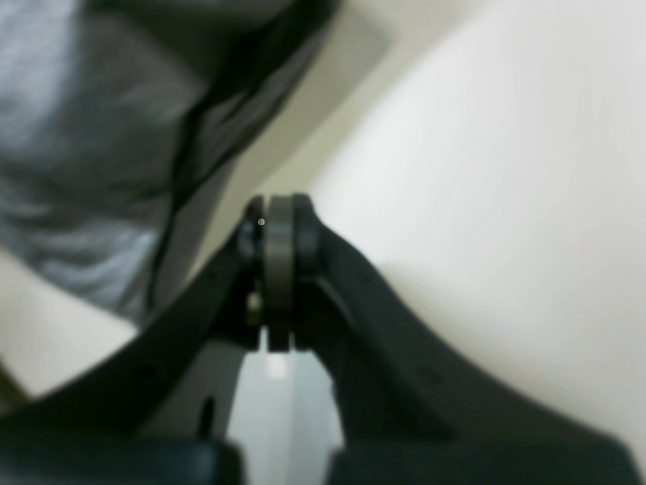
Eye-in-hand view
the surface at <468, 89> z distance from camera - 139 mm.
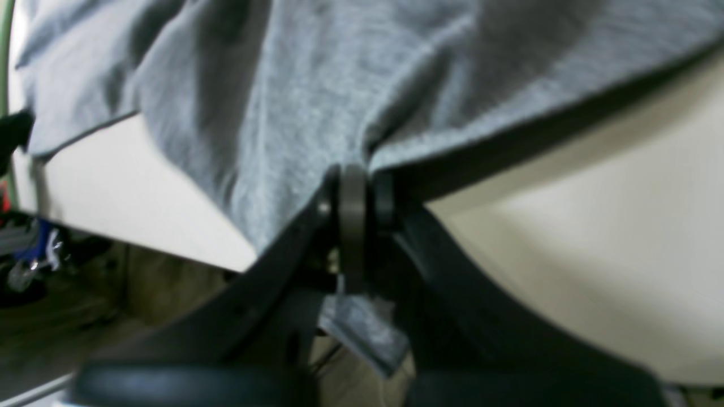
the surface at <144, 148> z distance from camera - 223 mm.
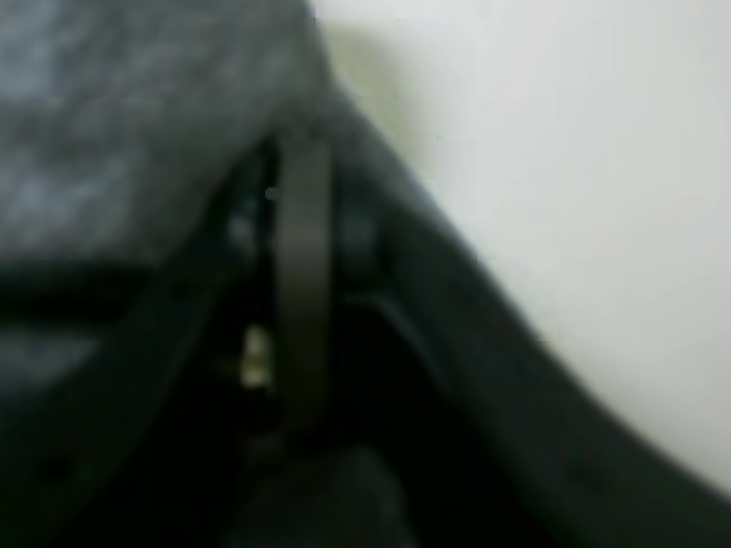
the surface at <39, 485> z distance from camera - 55 mm.
